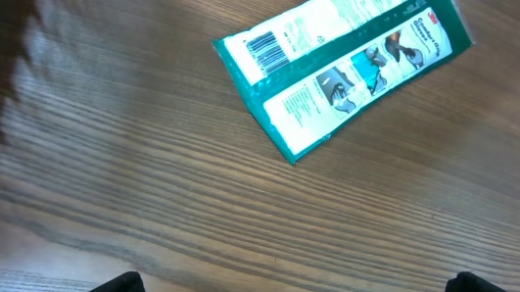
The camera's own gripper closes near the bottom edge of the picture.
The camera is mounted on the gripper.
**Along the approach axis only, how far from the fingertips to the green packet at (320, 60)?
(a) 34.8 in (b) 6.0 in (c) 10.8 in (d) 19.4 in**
c

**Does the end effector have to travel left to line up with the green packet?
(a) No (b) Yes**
a

